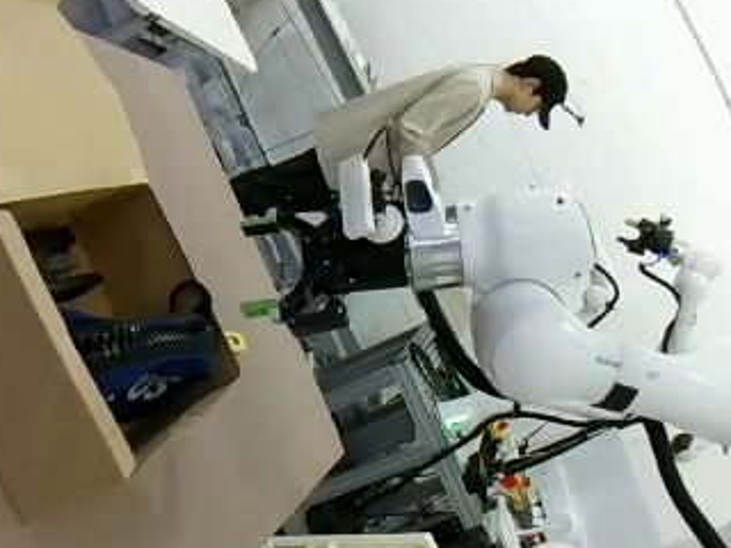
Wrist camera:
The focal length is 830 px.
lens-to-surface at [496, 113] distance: 4.31 meters
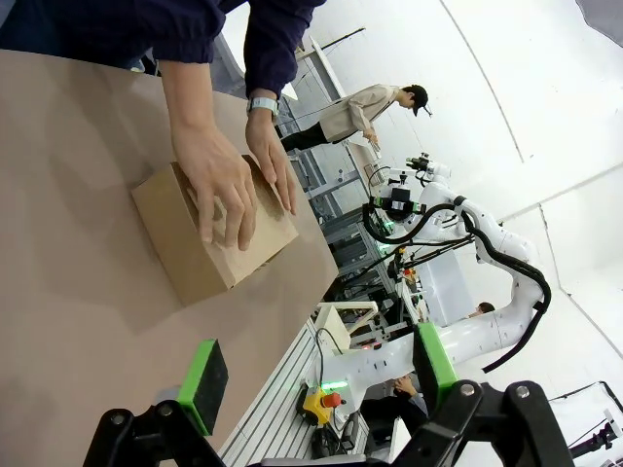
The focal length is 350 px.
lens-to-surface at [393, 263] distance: 2.66 meters
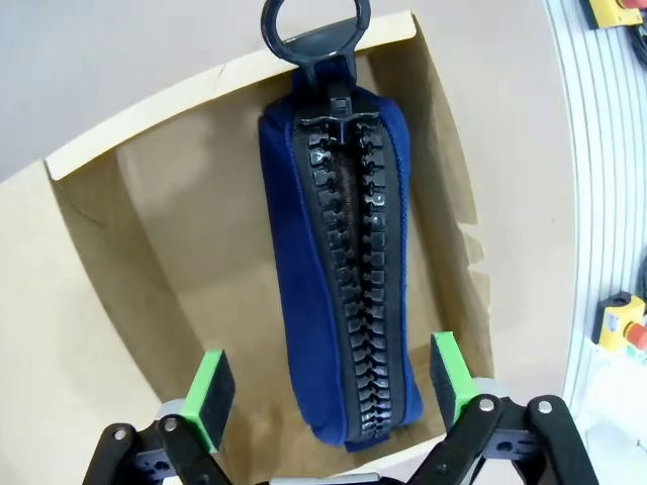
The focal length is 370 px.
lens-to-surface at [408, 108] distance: 0.19 meters
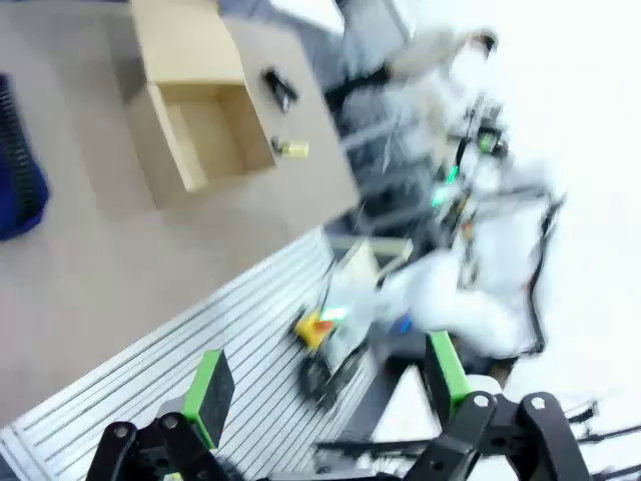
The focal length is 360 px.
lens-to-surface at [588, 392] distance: 2.17 meters
